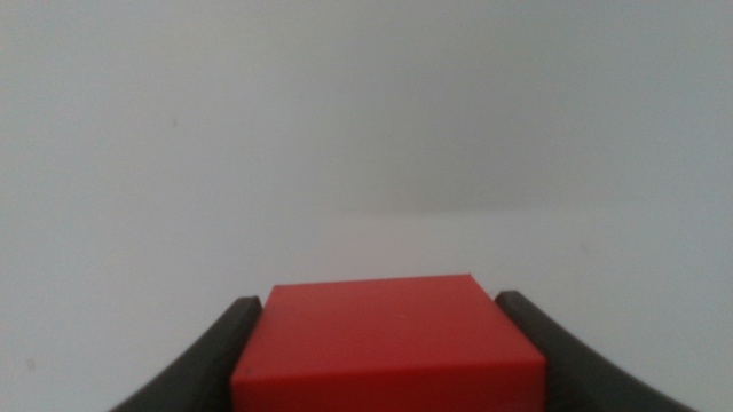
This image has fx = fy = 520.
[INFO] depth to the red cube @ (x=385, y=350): 10 centimeters.
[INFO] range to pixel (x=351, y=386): 9 centimeters.
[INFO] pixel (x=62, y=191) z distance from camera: 18 centimeters.
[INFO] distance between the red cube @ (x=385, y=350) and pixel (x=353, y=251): 9 centimeters.
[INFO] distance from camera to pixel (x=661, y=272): 19 centimeters.
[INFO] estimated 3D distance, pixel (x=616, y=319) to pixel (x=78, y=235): 20 centimeters.
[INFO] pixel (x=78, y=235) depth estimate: 19 centimeters.
